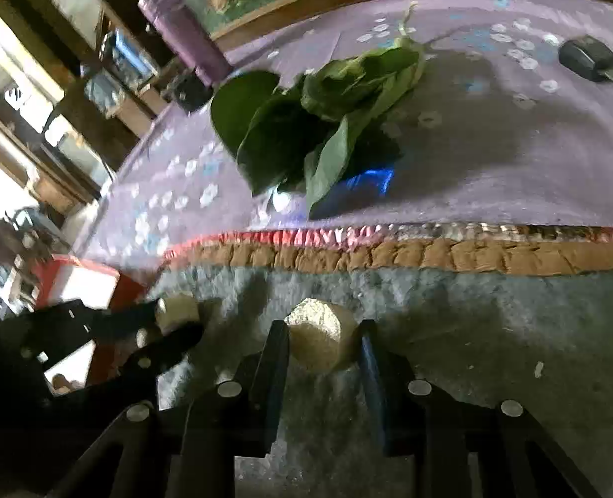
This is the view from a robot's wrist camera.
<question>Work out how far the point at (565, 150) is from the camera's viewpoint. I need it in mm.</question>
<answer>approximately 130 millimetres</answer>
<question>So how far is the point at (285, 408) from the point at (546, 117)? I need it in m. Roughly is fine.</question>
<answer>approximately 0.24 metres</answer>
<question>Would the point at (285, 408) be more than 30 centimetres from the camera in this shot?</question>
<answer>no</answer>
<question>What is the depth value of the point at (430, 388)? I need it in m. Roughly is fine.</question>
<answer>approximately 0.07 metres</answer>
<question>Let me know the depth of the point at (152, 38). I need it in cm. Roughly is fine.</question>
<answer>approximately 116 centimetres</answer>
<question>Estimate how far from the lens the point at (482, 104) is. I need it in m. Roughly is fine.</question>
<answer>approximately 0.18 metres</answer>
